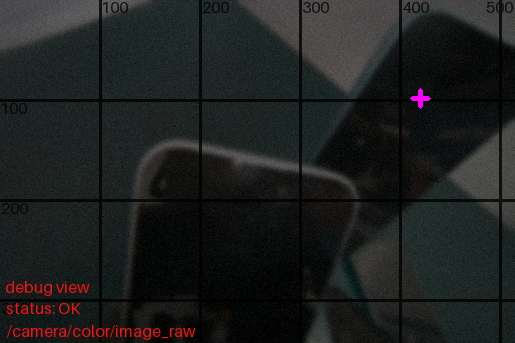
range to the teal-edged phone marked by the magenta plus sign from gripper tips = 4.6 inches.
